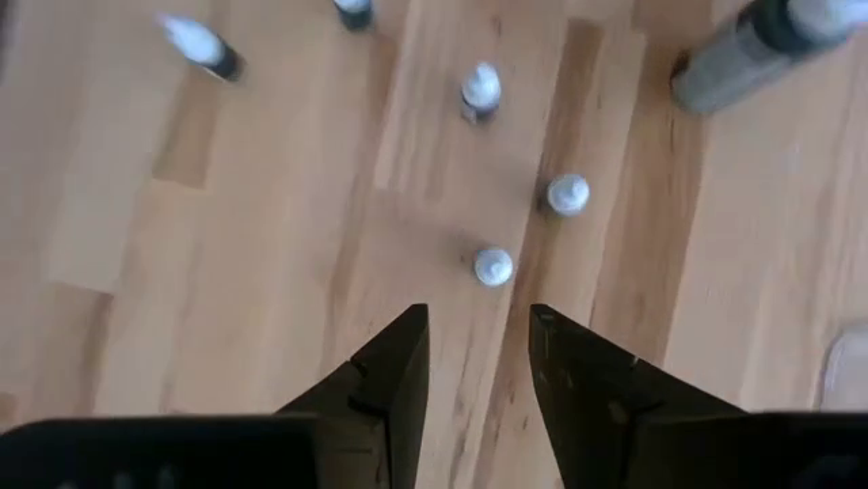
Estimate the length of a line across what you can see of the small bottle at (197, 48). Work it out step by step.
Actual span ≈ 1.8 cm
Edges: (189, 60), (210, 31)
Apparent span = √((210 − 189)² + (60 − 31)²) = 36 px
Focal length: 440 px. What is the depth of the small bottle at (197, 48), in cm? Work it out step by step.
Distance from the camera = focal length × actual span / apparent span = 440 × 1.8 / 36 = 22.0 cm
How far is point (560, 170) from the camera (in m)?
0.240
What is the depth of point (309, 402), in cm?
6.2
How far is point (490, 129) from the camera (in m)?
0.241
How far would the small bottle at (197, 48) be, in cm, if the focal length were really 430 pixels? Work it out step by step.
Distance from the camera = focal length × actual span / apparent span = 430 × 1.8 / 36 = 21.5 cm
